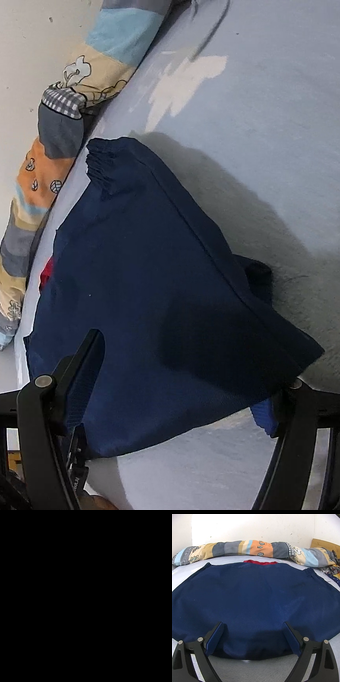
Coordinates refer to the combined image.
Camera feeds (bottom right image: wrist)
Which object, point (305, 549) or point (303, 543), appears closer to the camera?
point (305, 549)

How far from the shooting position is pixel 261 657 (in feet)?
0.299

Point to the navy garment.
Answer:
(251, 599)

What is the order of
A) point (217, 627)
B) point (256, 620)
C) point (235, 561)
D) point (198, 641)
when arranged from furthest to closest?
point (235, 561) > point (256, 620) > point (217, 627) > point (198, 641)

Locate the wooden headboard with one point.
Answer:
(331,546)

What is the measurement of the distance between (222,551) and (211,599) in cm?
55.7

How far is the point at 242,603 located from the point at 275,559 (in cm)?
52.4

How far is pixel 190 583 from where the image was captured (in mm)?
183

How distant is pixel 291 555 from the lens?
1.660 feet

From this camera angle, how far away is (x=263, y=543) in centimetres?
54.7

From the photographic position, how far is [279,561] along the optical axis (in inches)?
20.55

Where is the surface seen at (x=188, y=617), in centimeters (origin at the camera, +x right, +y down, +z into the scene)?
(-13.2, 3.7, 11.1)

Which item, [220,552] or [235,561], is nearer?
[235,561]

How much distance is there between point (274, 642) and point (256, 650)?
1.13 inches

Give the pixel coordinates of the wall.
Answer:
(241, 528)

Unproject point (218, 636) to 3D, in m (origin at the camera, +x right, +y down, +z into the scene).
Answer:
(-0.049, 0.050, 0.088)

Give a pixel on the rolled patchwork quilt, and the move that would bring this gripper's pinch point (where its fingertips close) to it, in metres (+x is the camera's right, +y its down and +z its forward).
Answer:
(241, 548), offset (-0.105, -0.417, 0.394)

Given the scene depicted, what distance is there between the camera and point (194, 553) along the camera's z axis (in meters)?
0.489

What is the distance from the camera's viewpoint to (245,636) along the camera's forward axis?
10.6 centimetres

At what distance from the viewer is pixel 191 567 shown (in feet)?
1.314

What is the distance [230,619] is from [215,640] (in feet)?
0.160
